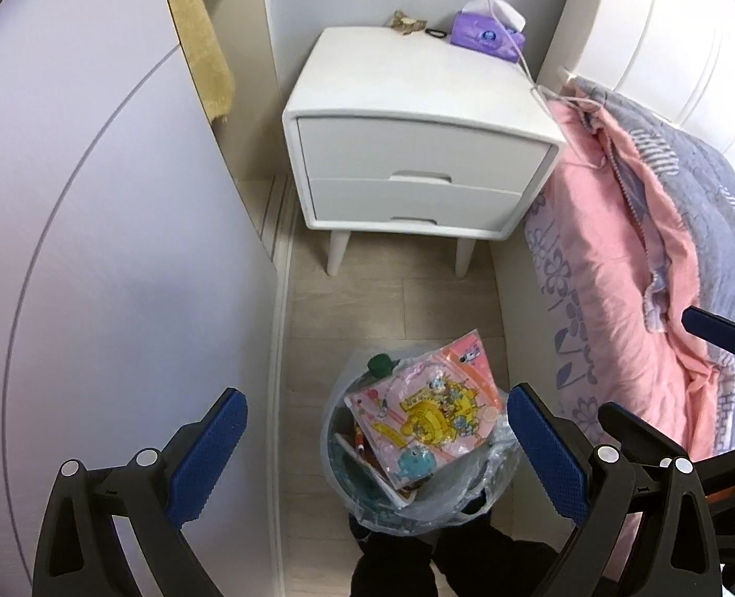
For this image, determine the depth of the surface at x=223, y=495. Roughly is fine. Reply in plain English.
The surface at x=223, y=495 lies at roughly 37 cm from the camera.
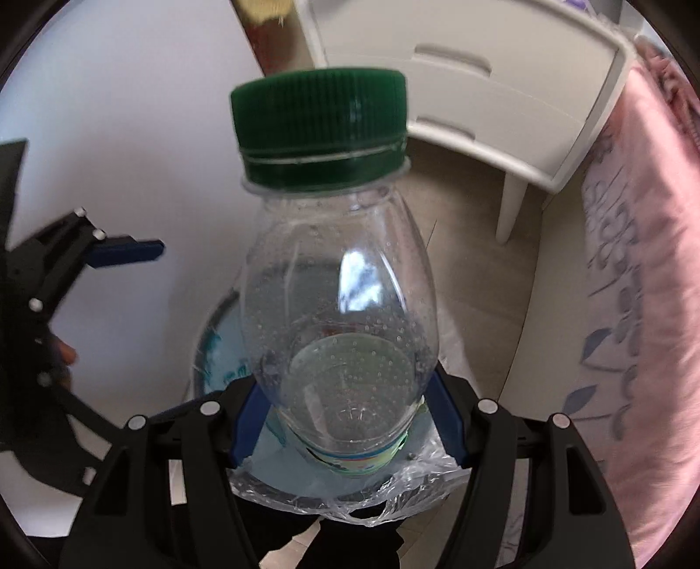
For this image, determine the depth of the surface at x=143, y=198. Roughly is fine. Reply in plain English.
The surface at x=143, y=198 lies at roughly 25 cm from the camera.
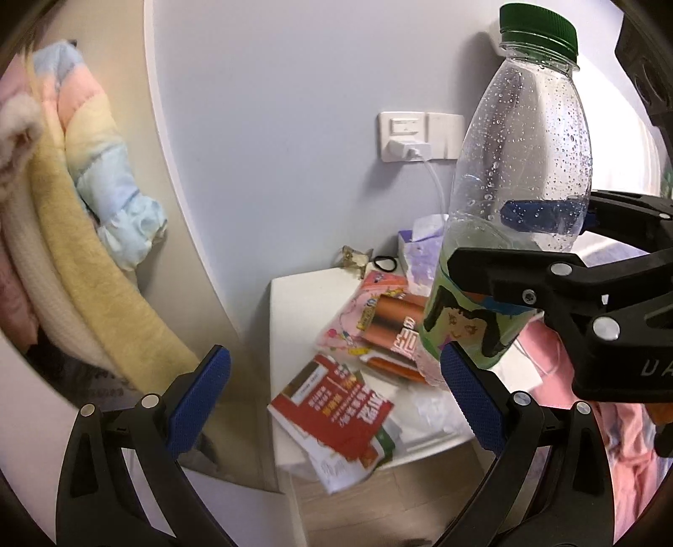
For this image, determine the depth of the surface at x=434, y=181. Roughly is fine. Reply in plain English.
The surface at x=434, y=181 lies at roughly 45 cm from the camera.
